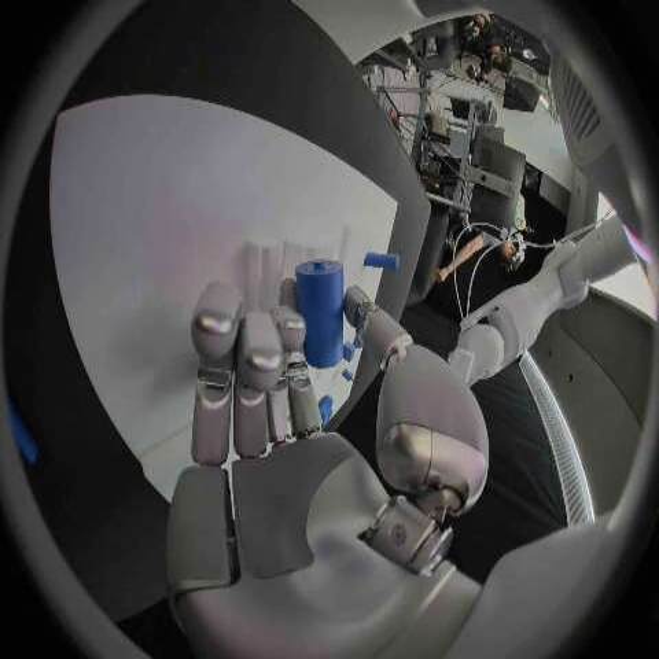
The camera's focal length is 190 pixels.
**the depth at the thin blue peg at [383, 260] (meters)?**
Somewhere near 0.222 m.

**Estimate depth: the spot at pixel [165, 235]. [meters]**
0.070 m or so.

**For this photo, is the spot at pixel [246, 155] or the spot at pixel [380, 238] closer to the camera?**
The spot at pixel [246, 155], it seems.

